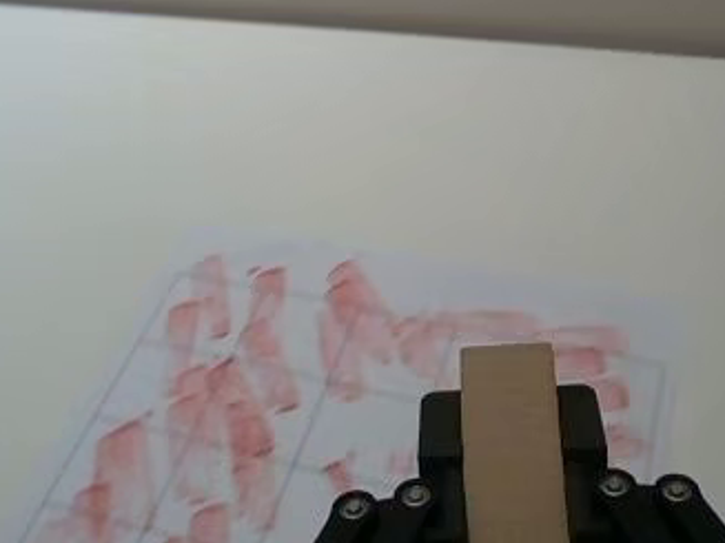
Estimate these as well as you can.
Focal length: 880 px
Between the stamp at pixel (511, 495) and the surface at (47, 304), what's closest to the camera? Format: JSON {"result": "stamp at pixel (511, 495)"}
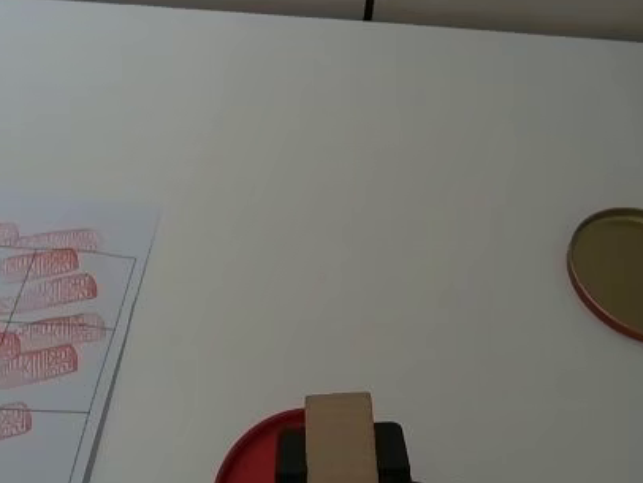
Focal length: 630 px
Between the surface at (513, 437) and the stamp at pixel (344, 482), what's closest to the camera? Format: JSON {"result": "stamp at pixel (344, 482)"}
